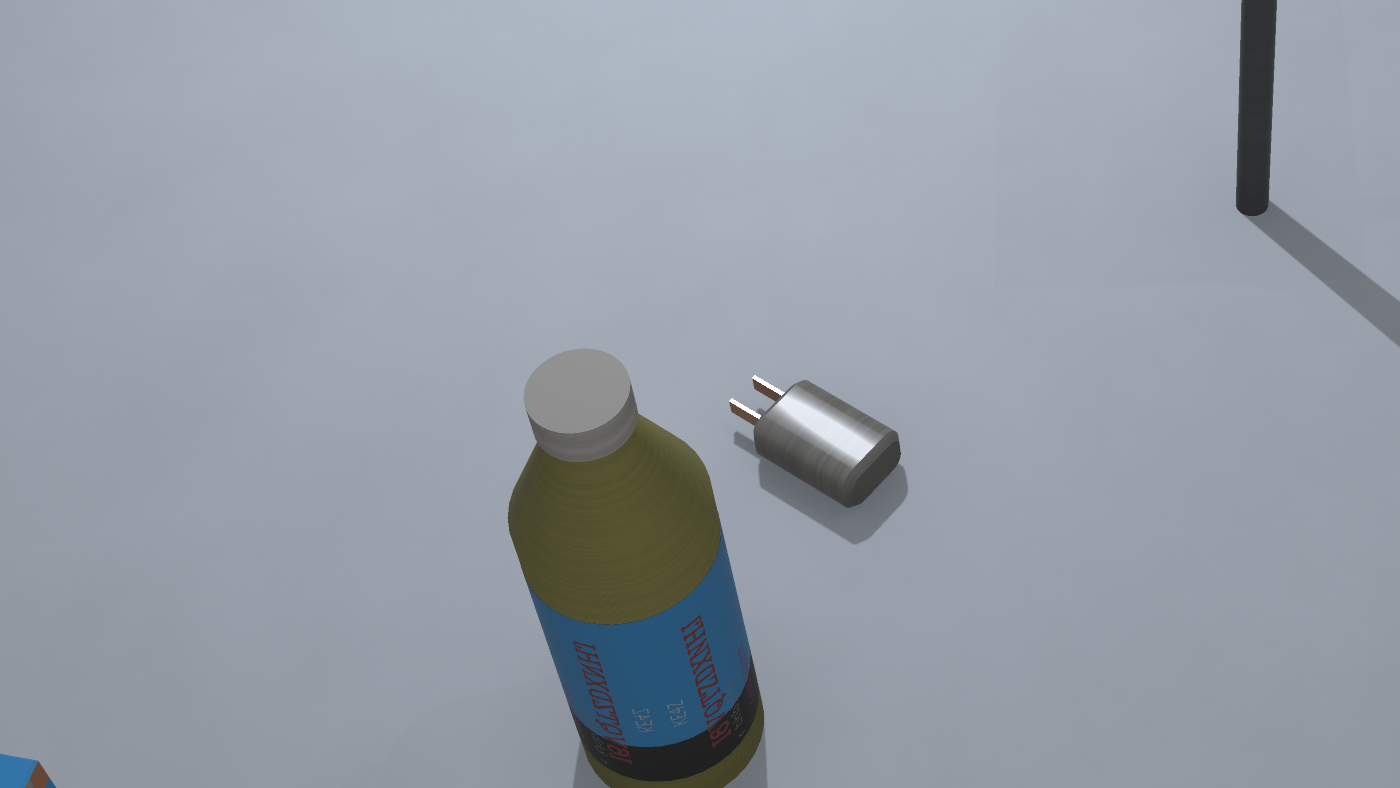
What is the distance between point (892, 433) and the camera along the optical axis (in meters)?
0.887

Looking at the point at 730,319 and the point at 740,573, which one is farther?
the point at 730,319

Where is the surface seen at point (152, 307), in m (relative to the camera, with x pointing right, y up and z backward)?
(-0.213, 0.034, -1.000)

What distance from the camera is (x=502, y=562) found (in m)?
0.899

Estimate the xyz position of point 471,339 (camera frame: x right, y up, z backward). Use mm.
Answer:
(-86, 20, -966)

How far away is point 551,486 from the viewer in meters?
0.726

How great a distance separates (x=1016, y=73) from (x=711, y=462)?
21.6cm

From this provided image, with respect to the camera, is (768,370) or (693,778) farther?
(768,370)

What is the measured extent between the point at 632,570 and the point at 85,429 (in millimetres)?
317

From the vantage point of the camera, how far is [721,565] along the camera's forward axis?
0.765 m

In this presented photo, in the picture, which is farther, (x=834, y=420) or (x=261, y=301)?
(x=261, y=301)

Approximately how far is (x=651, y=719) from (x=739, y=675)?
3.3 centimetres

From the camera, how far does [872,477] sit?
0.886m

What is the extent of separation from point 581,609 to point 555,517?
0.105ft

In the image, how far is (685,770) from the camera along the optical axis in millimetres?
813

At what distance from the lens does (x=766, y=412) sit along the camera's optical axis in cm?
90.0

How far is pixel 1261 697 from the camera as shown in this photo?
2.698 feet
